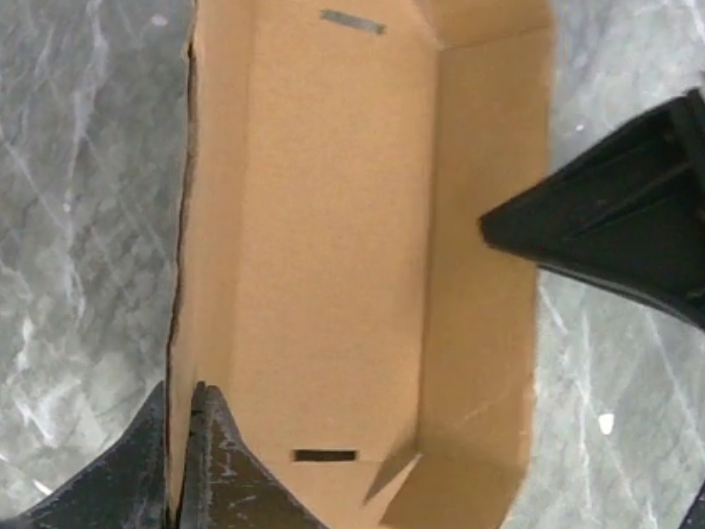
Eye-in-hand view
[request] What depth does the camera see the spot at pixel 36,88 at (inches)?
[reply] Close to 9.8 in.
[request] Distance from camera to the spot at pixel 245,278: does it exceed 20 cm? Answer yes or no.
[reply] yes
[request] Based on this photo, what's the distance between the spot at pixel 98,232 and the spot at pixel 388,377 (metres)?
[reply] Estimated: 0.131 m.
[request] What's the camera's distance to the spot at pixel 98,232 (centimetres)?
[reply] The depth is 25.6 cm.
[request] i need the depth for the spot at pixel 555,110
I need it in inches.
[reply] 14.2 in from the camera.
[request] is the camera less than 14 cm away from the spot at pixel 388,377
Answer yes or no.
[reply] no
